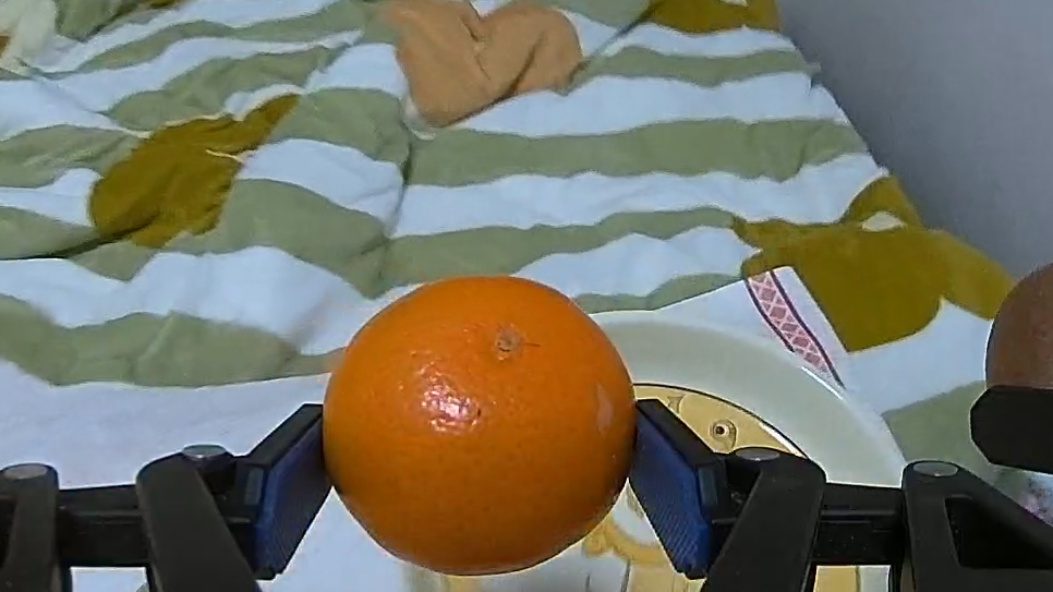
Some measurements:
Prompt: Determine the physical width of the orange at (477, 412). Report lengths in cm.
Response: About 5.3 cm.

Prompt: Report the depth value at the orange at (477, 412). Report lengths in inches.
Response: About 4.9 in.

